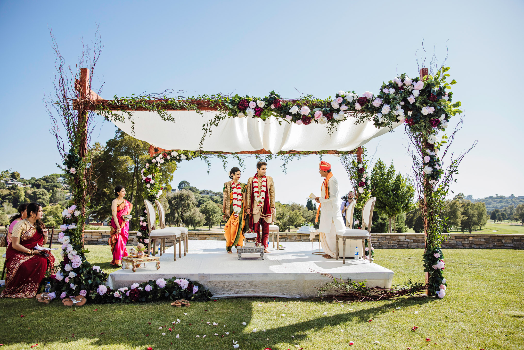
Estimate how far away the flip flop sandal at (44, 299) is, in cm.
400.0
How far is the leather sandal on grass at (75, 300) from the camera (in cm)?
391.8
